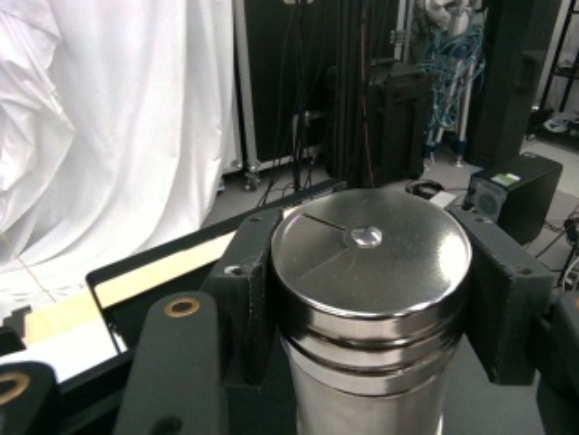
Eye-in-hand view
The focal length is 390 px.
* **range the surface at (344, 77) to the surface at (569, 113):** 224 cm
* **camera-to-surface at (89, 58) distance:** 145 cm
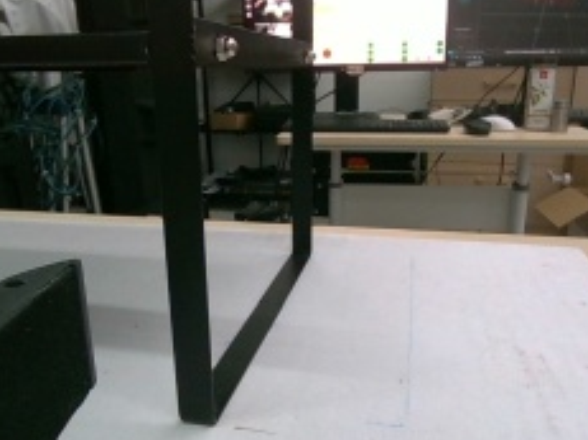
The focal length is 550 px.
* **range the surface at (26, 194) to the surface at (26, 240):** 184 cm
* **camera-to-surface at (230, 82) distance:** 337 cm
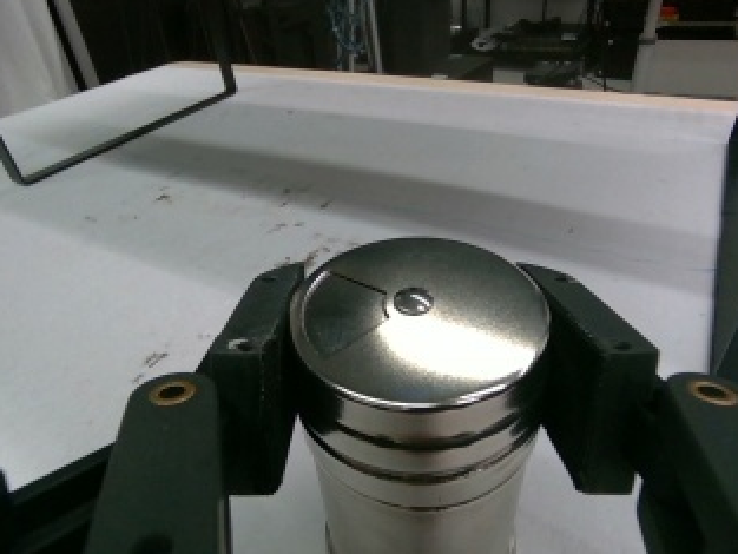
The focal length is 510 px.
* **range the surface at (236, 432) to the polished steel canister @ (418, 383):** 3 cm
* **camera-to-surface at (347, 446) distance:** 7 cm
